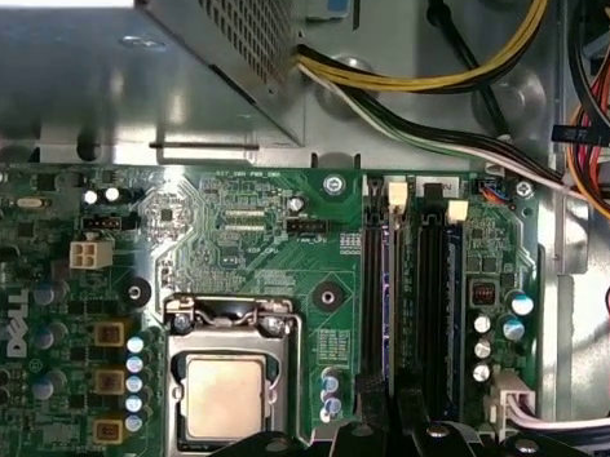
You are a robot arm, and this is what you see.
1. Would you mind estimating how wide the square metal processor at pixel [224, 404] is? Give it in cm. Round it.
3 centimeters
